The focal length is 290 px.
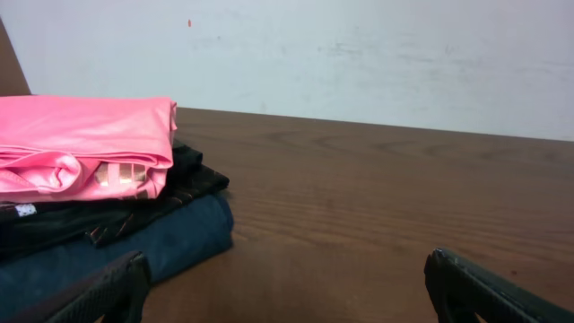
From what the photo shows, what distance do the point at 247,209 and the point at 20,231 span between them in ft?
0.69

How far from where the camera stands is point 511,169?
19.75 inches

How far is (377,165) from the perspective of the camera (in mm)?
476

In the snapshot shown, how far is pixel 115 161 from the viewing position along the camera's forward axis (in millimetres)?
230

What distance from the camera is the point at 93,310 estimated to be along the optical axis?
0.07 metres

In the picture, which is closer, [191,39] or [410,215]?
[410,215]

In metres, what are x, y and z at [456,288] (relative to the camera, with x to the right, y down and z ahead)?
(0.046, 0.035, 0.080)

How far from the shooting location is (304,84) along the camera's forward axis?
58.3 centimetres

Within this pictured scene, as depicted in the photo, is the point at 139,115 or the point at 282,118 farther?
the point at 282,118

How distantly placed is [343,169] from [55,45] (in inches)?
24.07

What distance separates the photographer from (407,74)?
56.4 centimetres

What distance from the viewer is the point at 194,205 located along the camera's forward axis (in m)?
0.29

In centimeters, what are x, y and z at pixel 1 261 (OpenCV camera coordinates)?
(-18.8, 6.5, 18.9)

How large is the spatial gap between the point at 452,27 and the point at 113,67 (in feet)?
2.16

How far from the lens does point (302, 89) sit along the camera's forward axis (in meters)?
0.59

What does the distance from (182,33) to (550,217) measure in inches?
26.09

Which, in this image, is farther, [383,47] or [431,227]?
[383,47]

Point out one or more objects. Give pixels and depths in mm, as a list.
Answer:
- small white tag [25,209]: 203 mm
